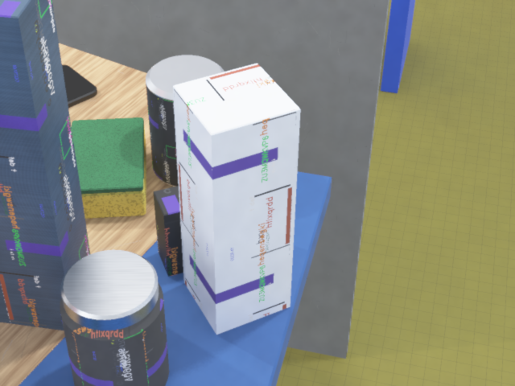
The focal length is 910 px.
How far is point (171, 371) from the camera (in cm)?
71.1
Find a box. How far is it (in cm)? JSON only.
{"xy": [236, 193], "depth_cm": 65.1}
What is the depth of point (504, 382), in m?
1.527
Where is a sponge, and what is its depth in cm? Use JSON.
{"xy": [111, 166], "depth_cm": 84.5}
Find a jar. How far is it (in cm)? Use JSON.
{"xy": [114, 321], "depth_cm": 61.3}
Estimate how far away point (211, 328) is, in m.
0.745
